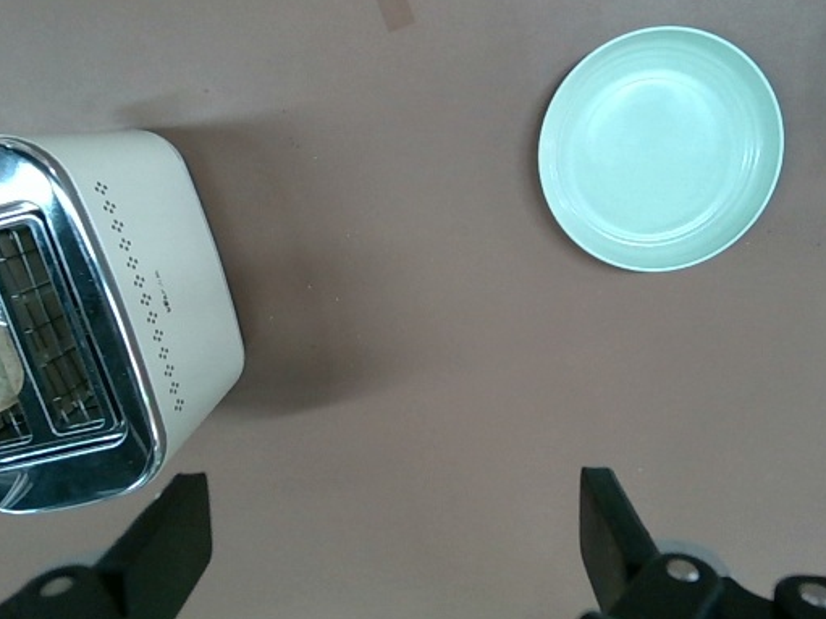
> In the camera image, if the gripper moves a little to the right, is it moving toward or away from the toaster?
away from
> Would you disagree or agree that, from the camera's view, the toaster is not on the gripper's right?
agree
